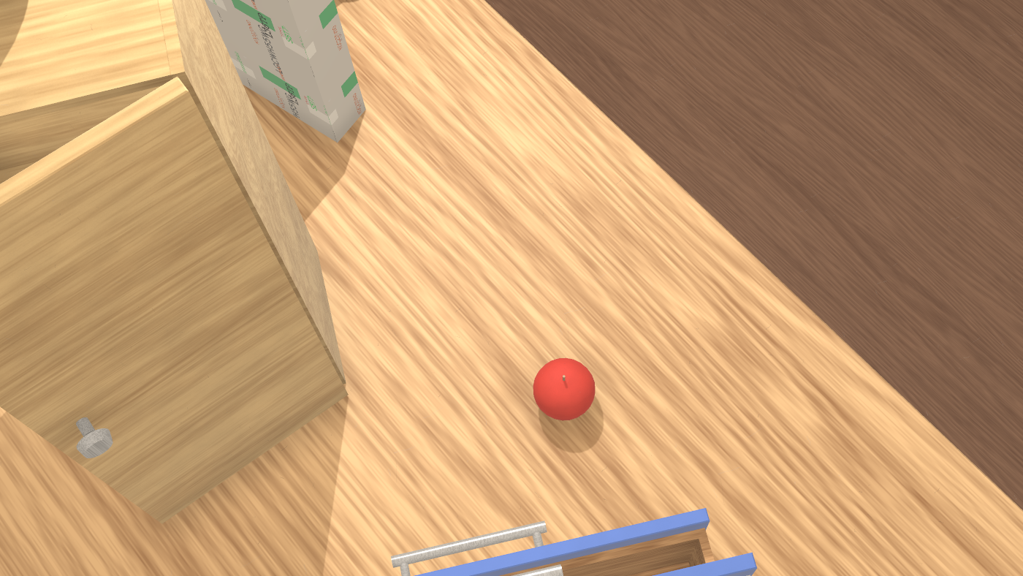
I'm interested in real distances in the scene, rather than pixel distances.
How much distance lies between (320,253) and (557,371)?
311 mm

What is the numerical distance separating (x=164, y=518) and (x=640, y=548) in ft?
1.582

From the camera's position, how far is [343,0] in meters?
1.478

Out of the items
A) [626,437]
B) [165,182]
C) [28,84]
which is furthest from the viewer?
[626,437]

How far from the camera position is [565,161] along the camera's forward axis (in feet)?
4.509

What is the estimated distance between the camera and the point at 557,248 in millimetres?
1332

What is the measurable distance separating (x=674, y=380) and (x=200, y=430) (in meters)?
0.479

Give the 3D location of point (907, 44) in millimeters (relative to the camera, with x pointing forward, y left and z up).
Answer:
(2239, -726, 446)

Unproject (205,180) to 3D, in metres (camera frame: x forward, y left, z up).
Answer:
(0.824, 0.207, 0.073)

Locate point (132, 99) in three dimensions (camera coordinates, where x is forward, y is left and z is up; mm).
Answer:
(1018, 316, 158)

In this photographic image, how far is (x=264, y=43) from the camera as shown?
4.214 ft

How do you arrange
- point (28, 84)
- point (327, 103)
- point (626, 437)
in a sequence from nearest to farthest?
point (28, 84) → point (626, 437) → point (327, 103)

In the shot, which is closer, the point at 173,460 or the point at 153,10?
the point at 153,10

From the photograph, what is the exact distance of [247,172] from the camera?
92.0cm

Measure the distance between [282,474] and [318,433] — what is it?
0.055 meters

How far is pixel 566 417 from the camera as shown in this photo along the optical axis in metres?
1.219

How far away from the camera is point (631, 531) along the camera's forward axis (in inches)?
41.72

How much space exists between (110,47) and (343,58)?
561 millimetres

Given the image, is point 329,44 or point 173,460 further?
point 329,44

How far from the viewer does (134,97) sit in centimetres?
101.7

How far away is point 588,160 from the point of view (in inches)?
54.09

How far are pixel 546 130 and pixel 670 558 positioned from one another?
512mm

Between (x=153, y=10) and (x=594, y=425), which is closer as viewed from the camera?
(x=153, y=10)
